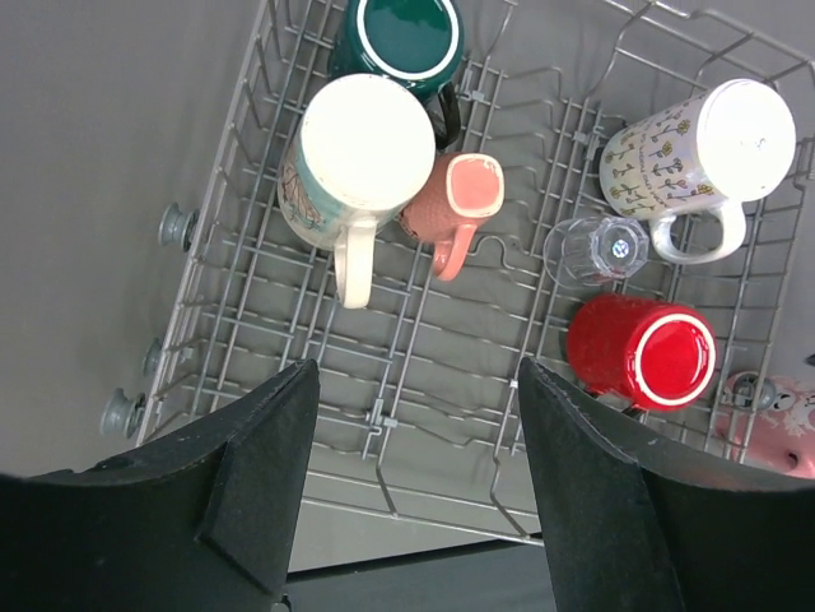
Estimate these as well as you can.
**hand lined up w/ the pink cup at (x=462, y=191) to within 5 centimeters?**
No

**Project the fingertip-to-pale mug at (x=717, y=152) vector onto the approach axis: how long is it? No need to be exact.**
23 centimeters

**Give the horizontal offset in the image from the fingertips to the pale mug at (x=717, y=152). No need to be exact.**
21 centimeters to the right

**fingertips—the dark teal cup at (x=409, y=41) distance? No need to be exact.**
26 centimeters

**How far apart are the jaw tips and the dish rack at (x=420, y=434)? No need to be exact.**
30 centimeters

**In gripper-forward terms, how far away is the pink cup at (x=462, y=191) from the tips? No need to be exact.**
19 centimeters

